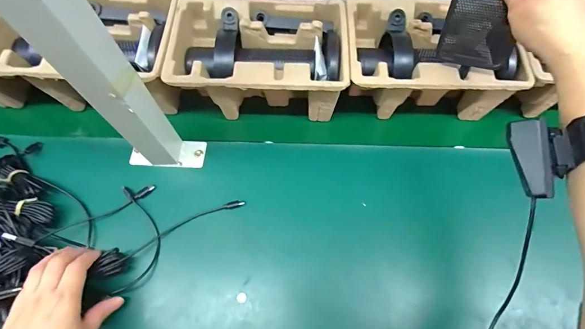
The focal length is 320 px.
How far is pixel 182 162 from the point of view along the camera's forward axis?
0.453 meters

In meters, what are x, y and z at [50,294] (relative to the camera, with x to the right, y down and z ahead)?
(-0.226, 0.122, 0.316)

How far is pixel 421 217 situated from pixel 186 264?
0.320 meters

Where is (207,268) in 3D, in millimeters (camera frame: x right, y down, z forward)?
(-105, 128, 408)

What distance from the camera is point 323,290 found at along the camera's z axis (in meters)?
0.441

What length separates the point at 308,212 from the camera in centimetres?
45.9

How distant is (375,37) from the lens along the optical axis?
470 millimetres

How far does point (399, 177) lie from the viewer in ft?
1.533

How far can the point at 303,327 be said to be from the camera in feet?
1.365

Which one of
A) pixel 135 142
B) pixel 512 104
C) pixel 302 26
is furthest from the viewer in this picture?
pixel 512 104

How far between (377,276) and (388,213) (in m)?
0.088

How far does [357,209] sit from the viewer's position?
0.468 m

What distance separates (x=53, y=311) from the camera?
0.301 m

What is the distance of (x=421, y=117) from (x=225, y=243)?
350 millimetres

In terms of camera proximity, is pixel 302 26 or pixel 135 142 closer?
pixel 135 142

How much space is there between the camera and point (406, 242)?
0.455 m

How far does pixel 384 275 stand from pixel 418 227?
0.083 metres

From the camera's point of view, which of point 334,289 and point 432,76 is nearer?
point 432,76

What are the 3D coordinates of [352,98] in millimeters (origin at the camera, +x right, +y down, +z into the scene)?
(95, -105, 505)

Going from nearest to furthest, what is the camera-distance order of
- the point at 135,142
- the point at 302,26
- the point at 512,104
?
the point at 135,142, the point at 302,26, the point at 512,104

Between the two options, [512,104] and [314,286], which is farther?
[512,104]

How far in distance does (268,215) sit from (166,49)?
0.808 ft

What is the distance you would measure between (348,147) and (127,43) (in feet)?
1.099
